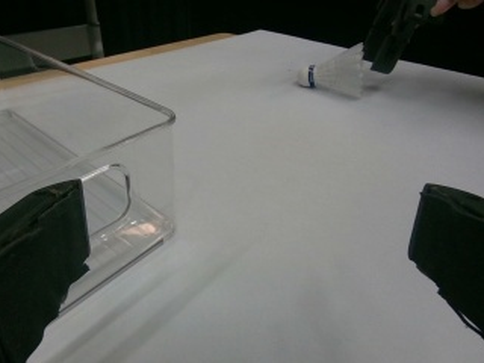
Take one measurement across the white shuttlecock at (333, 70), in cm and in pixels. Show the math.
Physical span ~ 7.5 cm
Edge pixels: (300, 70), (363, 70)
Span in the image = 363 - 300 = 63 px
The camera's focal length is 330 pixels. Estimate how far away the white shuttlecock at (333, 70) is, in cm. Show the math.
Depth = focal length * physical span / span in the image = 330 * 7.5 / 63 = 39.3 cm
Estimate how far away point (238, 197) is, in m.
0.237
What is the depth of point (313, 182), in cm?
25.7
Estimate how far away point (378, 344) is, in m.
0.156
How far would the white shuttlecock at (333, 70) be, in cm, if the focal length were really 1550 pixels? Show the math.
Depth = focal length * physical span / span in the image = 1550 * 7.5 / 63 = 184.5 cm
